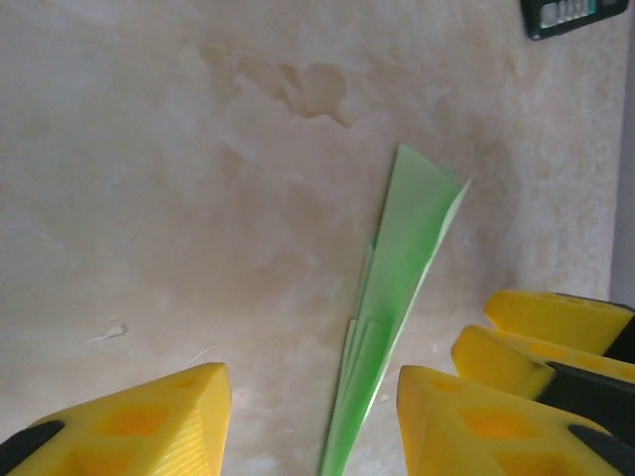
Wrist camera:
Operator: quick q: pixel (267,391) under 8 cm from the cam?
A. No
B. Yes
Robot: A
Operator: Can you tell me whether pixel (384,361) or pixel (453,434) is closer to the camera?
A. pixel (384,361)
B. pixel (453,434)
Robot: B
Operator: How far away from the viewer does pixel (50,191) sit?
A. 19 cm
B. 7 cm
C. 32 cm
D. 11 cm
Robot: D
